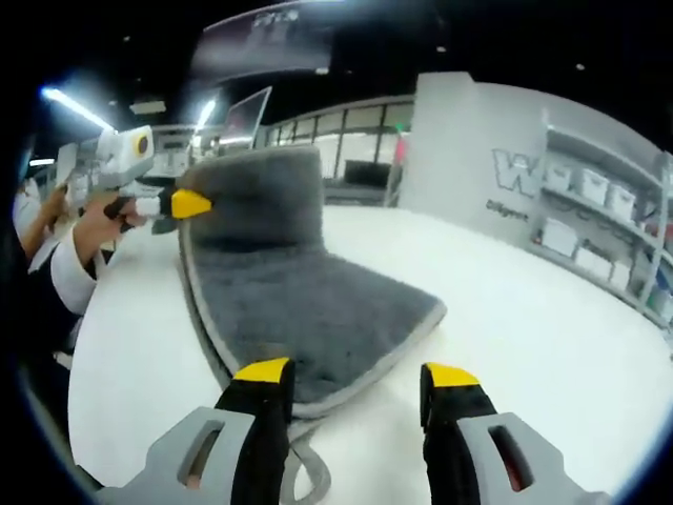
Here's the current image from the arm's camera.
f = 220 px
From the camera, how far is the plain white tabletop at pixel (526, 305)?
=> 28.0 centimetres
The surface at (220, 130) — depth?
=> 377.6 centimetres
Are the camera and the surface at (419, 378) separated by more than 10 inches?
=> no
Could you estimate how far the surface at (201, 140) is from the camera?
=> 364.8 centimetres
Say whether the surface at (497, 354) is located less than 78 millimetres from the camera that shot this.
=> no
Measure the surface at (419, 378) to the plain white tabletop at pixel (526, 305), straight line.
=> 27.2 centimetres
